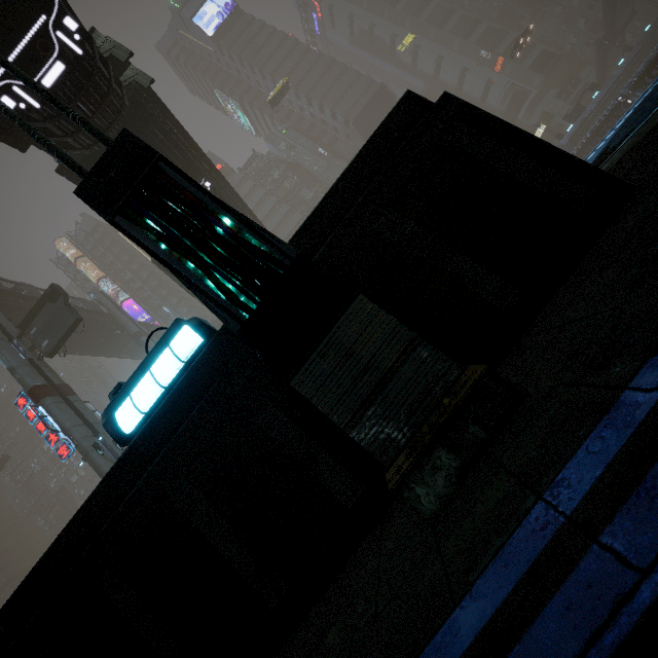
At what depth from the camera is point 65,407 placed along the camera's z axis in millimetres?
19062

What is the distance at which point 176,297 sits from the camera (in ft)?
209

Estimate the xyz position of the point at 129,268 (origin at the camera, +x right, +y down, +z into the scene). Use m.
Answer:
(-40.46, -12.17, 66.56)

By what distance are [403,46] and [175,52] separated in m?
52.1

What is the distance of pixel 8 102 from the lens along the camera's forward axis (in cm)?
976

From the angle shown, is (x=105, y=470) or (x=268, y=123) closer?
(x=105, y=470)

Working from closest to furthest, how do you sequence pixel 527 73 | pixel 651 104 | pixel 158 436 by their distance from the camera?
pixel 158 436 < pixel 651 104 < pixel 527 73

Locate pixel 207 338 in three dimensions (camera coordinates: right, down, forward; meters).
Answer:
(-1.10, 0.09, 2.98)

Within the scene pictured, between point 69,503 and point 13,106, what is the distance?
77094 millimetres

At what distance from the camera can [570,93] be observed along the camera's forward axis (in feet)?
210

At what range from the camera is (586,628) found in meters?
0.61

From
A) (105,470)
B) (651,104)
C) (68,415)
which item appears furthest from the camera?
(68,415)

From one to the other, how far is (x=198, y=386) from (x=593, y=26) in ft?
345

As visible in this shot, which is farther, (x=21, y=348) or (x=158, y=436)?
(x=21, y=348)

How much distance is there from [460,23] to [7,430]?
415ft

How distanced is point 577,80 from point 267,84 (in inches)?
2396

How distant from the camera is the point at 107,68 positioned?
11695mm

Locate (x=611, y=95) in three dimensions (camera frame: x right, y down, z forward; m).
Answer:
(37.48, -31.06, 43.69)

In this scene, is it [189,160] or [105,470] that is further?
[189,160]

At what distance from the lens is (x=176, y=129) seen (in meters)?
18.1

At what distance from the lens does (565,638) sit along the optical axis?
0.64 metres

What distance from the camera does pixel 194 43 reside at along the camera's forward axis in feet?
238

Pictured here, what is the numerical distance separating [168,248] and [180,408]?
1381mm
